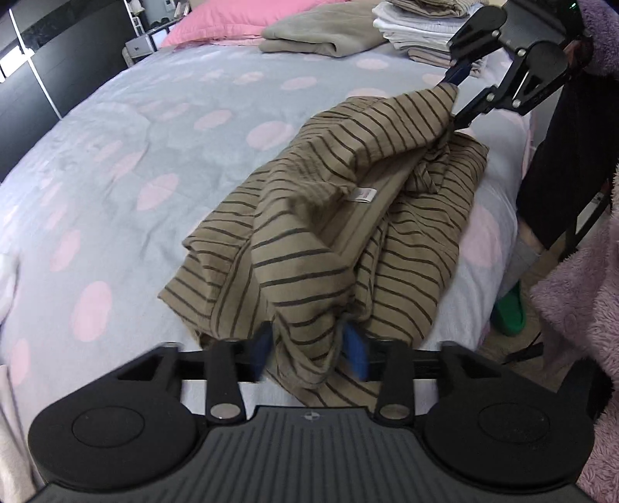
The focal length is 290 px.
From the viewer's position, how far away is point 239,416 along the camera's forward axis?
0.192 ft

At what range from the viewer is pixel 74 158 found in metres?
0.531

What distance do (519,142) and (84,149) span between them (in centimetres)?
95.5

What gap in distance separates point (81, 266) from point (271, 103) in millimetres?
407

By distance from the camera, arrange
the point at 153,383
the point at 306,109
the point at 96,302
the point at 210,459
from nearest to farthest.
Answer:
the point at 210,459 < the point at 153,383 < the point at 96,302 < the point at 306,109

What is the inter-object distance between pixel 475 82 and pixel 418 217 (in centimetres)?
46.0

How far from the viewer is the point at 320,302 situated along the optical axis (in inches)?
5.82

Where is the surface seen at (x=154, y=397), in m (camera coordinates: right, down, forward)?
(-0.040, 0.034, 0.059)

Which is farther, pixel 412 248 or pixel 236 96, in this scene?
pixel 236 96

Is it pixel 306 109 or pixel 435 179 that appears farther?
pixel 306 109

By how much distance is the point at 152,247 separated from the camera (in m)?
0.303

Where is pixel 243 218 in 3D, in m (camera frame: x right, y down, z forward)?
(-0.061, -0.037, 0.247)

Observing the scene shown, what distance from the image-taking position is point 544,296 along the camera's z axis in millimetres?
262

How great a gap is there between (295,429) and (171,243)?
0.974ft

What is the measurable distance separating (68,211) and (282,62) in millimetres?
584

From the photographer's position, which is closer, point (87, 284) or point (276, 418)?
point (276, 418)

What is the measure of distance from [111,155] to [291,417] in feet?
2.113

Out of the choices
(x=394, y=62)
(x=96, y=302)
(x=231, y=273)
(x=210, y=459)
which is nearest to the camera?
(x=210, y=459)

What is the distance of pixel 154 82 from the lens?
2.348 feet

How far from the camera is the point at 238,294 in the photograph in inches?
8.43

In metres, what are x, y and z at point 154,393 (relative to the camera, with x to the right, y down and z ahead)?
(-0.041, 0.034, 0.060)

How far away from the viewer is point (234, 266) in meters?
0.223

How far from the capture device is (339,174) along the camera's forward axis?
217 millimetres
